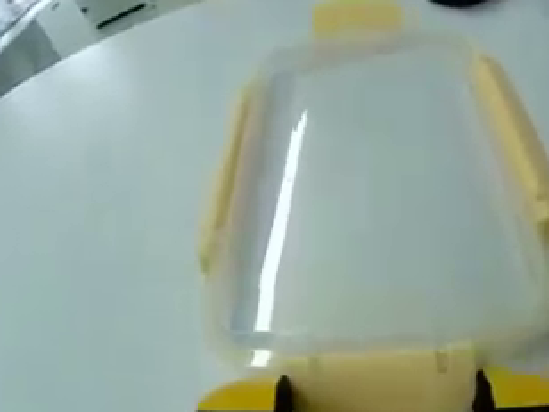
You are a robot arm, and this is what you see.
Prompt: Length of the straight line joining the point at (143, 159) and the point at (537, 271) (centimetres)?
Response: 24.5cm

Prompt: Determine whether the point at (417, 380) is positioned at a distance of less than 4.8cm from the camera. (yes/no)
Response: no

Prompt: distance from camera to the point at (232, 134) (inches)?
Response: 8.6in

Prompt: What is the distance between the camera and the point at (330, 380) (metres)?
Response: 0.106m

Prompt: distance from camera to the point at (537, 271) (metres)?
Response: 0.118m

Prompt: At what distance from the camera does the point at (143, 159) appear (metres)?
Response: 0.255m

